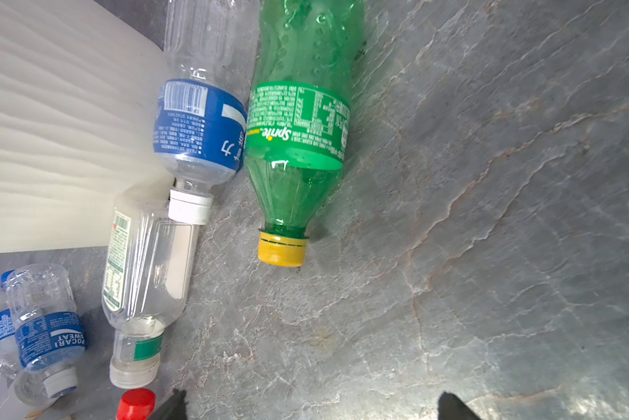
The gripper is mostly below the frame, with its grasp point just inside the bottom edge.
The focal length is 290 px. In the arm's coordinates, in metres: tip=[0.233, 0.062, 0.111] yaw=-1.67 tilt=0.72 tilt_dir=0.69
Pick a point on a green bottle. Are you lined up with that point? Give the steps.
Green bottle: pixel (311, 28)
Spot straight below the gripper: (393, 333)
Gap right in the picture ≈ -0.029 m
Gap up in the picture ≈ 0.159 m
Picture right, in the arm's axes = (cos(yaw), sin(yaw)) = (cos(-1.67), sin(-1.67)) = (-0.099, -0.995)
Picture up, in the arm's axes = (-sin(yaw), cos(yaw)) = (0.995, -0.099)
Move = gap right · picture right + gap up · picture up = -0.029 · (-0.099, -0.995) + 0.159 · (0.995, -0.099) = (0.161, 0.013) m
Goal = tip + move = (0.233, 0.062) + (0.161, 0.013) = (0.394, 0.075) m
Length of the move = √(0.161² + 0.013²) = 0.162 m
Lined up (within 0.02 m)? 0.162 ≥ 0.02, so no
